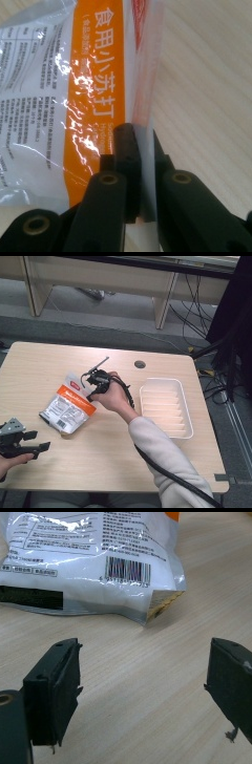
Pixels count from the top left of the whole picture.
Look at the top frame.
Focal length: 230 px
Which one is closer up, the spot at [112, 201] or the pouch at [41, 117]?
The spot at [112, 201]
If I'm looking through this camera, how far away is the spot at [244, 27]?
0.172 m
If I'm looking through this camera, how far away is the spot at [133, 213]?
0.082 m
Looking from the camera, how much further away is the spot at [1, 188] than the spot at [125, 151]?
0.065 m
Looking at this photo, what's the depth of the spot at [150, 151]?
0.083 m
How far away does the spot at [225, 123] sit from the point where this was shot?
0.160 m
